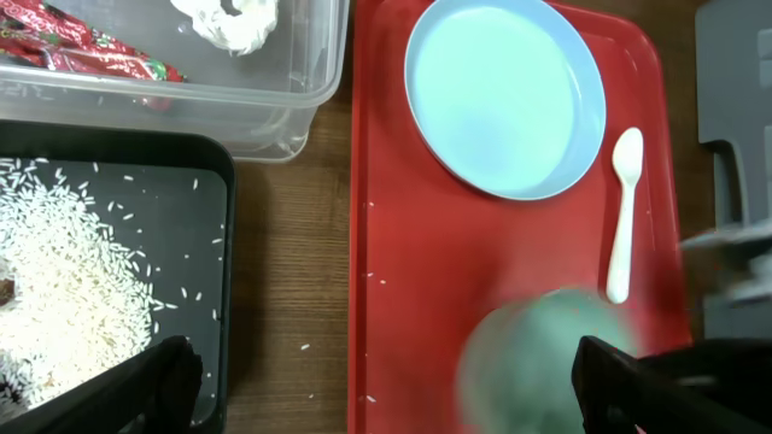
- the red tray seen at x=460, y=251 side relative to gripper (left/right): Right.
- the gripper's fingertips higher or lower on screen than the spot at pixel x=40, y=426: Higher.
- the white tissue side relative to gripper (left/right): Left.
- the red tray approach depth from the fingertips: 19.3 centimetres.
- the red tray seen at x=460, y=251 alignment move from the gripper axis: Right by 5.8 centimetres, down by 8.6 centimetres.
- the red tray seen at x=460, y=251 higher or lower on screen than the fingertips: Higher.
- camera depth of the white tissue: 26.3 centimetres.
